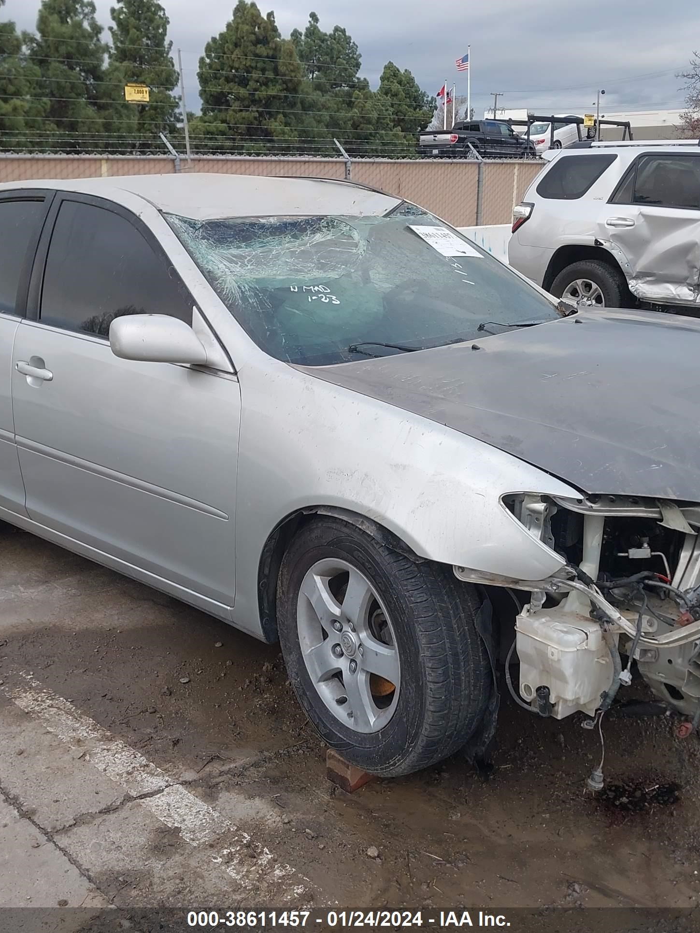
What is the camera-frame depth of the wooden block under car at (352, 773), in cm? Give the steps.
Opposite edges: (326, 750), (372, 780)
True size across the view ≈ 16.6 cm
Apparent size = √((372 - 326)² + (780 - 750)²) = 55 px
Focal length ≈ 970 px
Depth = focal length × true size / apparent size = 970 × 16.6 / 55 = 292.8 cm
